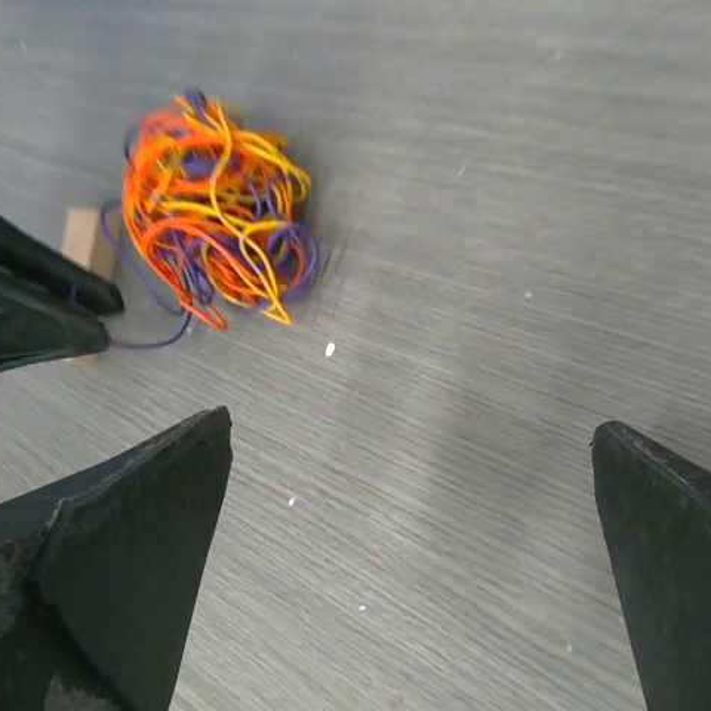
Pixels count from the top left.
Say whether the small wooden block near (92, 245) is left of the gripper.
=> Yes.
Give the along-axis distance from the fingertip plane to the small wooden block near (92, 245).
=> 0.160 metres.
